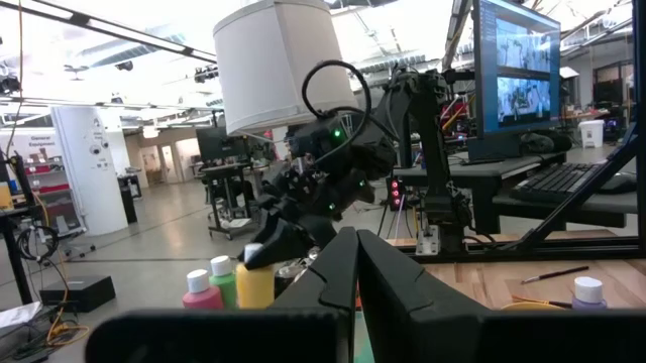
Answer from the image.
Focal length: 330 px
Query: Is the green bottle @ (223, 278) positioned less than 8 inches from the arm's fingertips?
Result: No
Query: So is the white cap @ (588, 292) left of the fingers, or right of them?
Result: Right
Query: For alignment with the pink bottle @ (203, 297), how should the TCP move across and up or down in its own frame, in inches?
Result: Left: 6.6 inches; down: 8.7 inches
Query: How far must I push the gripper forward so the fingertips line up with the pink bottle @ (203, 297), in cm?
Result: ~24.2 centimetres
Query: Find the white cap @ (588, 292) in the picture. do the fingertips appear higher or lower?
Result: Higher
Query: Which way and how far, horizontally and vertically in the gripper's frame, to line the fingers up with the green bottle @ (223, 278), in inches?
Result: Left: 5.7 inches; down: 8.2 inches
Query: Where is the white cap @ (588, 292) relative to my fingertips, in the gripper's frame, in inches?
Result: Right: 9.7 inches; down: 6.0 inches; forward: 6.5 inches
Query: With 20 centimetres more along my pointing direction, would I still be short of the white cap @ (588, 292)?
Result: No
